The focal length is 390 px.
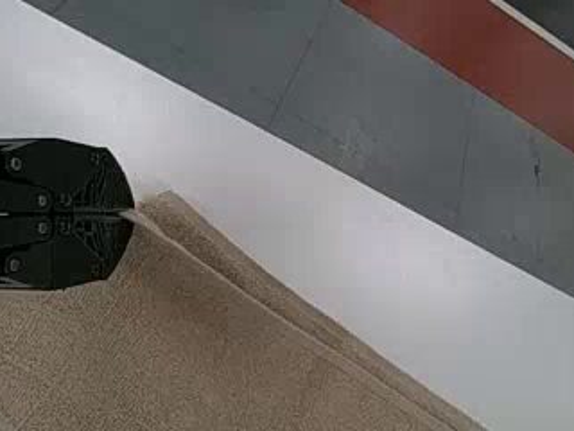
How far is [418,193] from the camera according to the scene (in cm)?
156.2

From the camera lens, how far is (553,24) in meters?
2.627

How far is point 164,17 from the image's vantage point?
138.8 centimetres

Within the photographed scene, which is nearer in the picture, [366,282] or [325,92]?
[366,282]

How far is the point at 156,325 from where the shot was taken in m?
0.257

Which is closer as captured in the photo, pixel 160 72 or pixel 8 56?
pixel 8 56

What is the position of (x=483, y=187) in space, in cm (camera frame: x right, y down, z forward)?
(84.7, -12.1, 172.8)

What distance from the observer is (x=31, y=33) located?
30.6cm

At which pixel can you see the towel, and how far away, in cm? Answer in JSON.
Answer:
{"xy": [198, 342], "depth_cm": 26.4}

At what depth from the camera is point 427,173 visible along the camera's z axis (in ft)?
5.325

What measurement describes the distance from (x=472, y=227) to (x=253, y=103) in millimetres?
1002

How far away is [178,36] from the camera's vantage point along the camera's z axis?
1381 mm

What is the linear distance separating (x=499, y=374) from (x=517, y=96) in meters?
2.186

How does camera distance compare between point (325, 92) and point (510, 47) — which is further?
point (510, 47)

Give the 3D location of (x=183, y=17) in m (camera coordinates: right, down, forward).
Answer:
(-0.388, -0.744, 1.426)

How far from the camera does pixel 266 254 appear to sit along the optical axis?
31.6 centimetres

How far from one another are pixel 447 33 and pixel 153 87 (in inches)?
86.04

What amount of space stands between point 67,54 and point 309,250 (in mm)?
262
